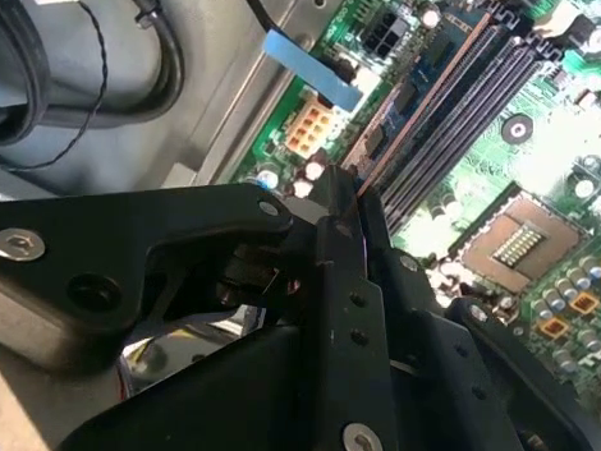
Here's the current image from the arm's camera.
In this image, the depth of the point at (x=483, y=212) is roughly 205 mm.
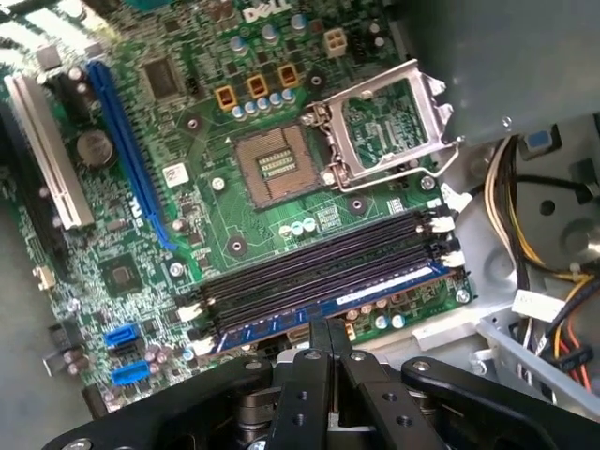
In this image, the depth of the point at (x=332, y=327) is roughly 154 mm.
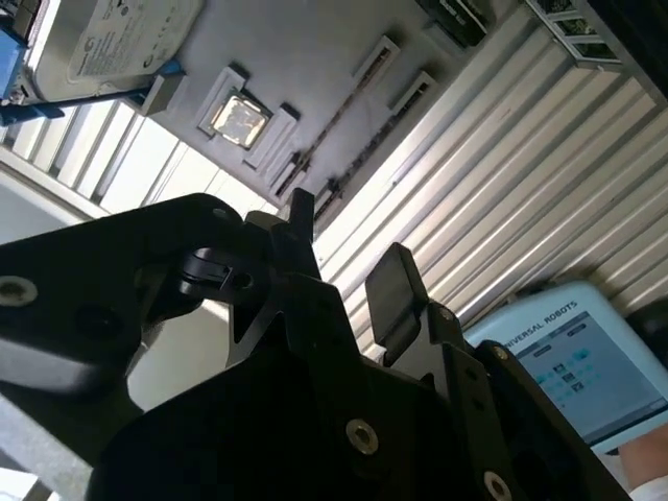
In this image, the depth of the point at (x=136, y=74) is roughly 263 mm.
